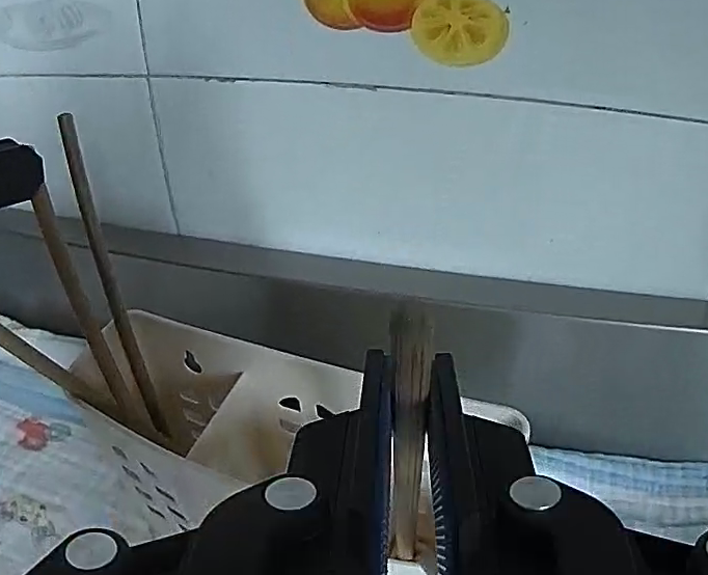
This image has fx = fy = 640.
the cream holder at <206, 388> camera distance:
30.9 centimeters
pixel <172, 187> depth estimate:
38.1 centimeters
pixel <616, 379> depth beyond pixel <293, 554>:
27.2 centimeters
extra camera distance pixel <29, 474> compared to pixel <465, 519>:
31.1 centimeters
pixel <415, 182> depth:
33.3 centimeters
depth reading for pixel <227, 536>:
6.9 centimeters
